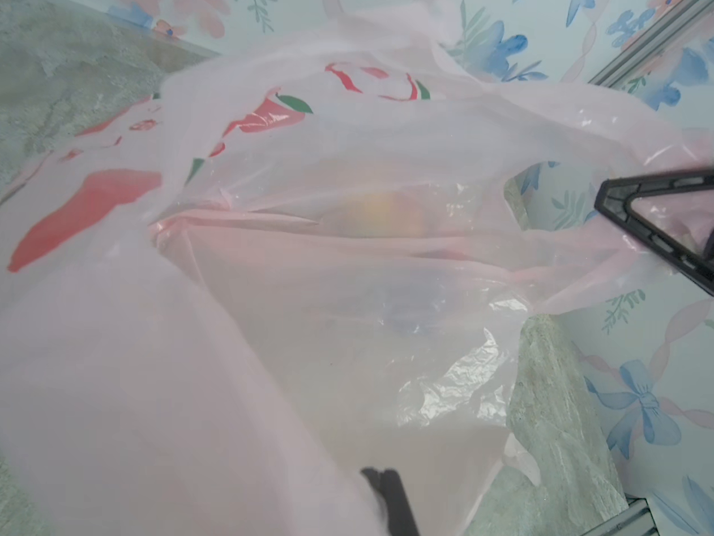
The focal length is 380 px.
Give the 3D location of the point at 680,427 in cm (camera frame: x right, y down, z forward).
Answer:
(57.2, 26.3, 62.7)

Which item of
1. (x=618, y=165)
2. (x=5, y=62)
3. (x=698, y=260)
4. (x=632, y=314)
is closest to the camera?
(x=698, y=260)

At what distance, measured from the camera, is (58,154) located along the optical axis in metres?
0.15

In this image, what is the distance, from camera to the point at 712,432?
588 mm

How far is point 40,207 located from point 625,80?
0.96m

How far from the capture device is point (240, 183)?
0.622 ft

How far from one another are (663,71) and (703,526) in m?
0.76

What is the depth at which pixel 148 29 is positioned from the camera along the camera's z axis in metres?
0.54

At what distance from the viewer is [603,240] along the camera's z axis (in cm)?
21.2

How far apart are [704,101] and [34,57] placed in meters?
0.98

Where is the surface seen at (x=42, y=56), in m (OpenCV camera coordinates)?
(-0.350, -0.223, 0.453)

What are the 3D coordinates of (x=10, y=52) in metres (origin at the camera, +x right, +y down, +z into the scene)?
(-0.371, -0.217, 0.438)

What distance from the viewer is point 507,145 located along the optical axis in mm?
180

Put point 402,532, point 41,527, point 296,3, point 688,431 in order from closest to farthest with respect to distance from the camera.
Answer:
1. point 402,532
2. point 41,527
3. point 296,3
4. point 688,431

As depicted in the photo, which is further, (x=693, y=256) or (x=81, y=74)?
(x=81, y=74)

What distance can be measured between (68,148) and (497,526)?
1.938 feet

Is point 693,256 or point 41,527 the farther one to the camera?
point 41,527

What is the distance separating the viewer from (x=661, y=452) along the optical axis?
64.9cm

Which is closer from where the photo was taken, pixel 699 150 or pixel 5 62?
pixel 699 150

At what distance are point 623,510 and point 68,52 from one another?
104.0 cm

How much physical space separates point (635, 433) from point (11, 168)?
3.268 ft

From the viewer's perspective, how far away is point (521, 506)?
1.749 feet

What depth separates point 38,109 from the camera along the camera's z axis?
1.404 ft
